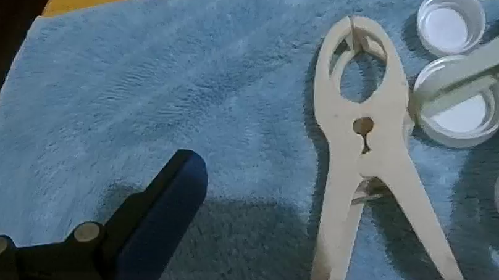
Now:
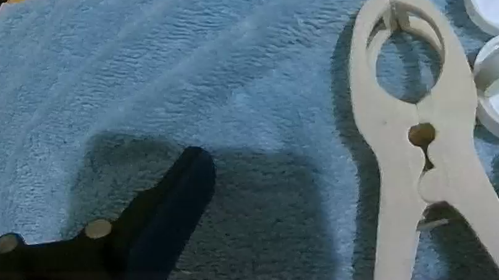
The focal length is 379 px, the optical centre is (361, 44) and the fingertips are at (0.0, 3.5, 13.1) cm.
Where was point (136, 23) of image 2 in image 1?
[156, 39]
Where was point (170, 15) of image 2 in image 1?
[184, 34]
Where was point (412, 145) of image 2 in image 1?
[355, 133]
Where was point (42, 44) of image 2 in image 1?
[76, 51]
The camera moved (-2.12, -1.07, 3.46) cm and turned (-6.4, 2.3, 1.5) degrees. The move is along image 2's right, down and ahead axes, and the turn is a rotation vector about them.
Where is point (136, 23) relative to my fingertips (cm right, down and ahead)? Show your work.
Same point in image 1: (156, 39)
Lens distortion: too large to triangulate
Depth by eye ≈ 14.8 cm
Right of the camera ≈ -10.1 cm
Down from the camera ≈ -0.9 cm
From the fingertips = (right, down, depth) − fingertips = (-10.1, -0.9, 14.8) − (0.0, 3.5, 13.1) = (-10.1, -4.4, 1.7) cm
Between the fingers? no
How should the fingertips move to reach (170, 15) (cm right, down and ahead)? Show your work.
Same point in image 1: (184, 34)
Lens distortion: too large to triangulate
Depth by eye ≈ 14.7 cm
Right of the camera ≈ -8.2 cm
Down from the camera ≈ -1.2 cm
From the fingertips = (right, down, depth) − fingertips = (-8.2, -1.2, 14.7) − (0.0, 3.5, 13.1) = (-8.2, -4.7, 1.6) cm
Between the fingers? no
